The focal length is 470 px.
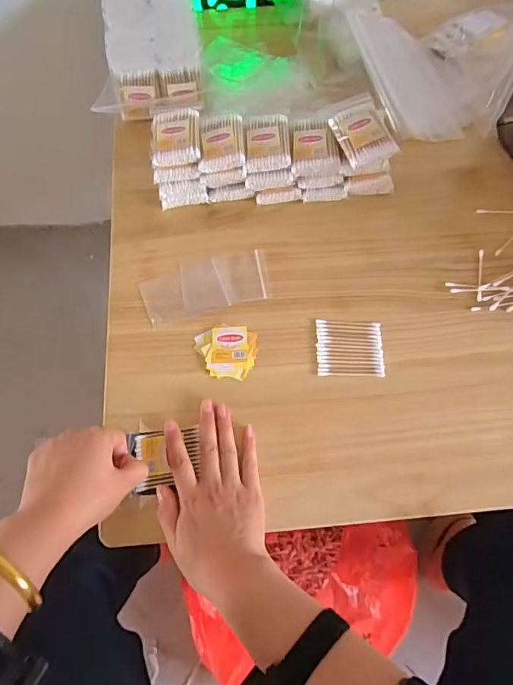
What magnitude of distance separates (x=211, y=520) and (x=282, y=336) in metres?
0.212

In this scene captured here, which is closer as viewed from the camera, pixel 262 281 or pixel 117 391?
pixel 117 391

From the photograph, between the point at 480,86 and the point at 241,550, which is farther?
the point at 480,86

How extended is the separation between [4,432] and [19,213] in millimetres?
890

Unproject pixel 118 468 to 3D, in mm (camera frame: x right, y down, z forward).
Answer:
(-129, 117, 438)

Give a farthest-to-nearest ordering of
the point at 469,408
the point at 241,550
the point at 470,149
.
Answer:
the point at 470,149 > the point at 469,408 > the point at 241,550

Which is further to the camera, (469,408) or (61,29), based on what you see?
(61,29)

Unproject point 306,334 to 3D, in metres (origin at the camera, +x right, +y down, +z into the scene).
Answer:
(0.056, -0.009, 0.536)

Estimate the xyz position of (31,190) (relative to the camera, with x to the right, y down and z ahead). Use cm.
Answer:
(-75.3, -50.9, 158.0)

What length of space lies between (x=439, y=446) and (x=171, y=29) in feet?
2.040

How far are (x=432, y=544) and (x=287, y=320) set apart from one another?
607mm

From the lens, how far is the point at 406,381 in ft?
1.675

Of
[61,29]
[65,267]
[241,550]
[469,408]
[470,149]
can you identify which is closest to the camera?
[241,550]

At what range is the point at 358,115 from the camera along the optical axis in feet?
1.817

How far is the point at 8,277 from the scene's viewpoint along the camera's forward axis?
45.63 inches

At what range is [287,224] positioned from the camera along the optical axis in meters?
0.595

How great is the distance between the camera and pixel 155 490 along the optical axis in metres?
0.466

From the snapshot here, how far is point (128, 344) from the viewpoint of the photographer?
20.97 inches

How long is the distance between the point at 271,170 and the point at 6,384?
32.33 inches

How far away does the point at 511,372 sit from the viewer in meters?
0.515

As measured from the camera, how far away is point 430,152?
63.4 centimetres

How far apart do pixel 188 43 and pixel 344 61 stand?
22.1 centimetres

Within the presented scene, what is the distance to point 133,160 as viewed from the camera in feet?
2.064
